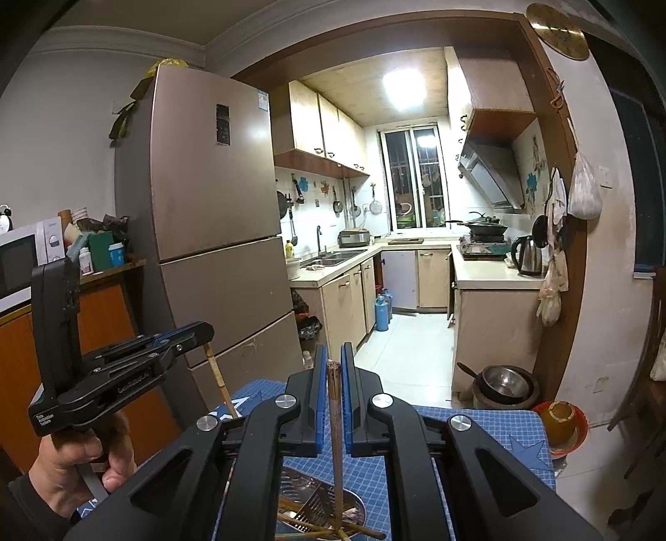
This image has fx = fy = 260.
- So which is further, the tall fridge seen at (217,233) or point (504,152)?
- Point (504,152).
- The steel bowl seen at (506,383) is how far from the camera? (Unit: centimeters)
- Approximately 105 centimeters.
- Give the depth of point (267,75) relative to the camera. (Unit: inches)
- Approximately 44 inches.
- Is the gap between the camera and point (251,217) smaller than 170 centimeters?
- Yes.
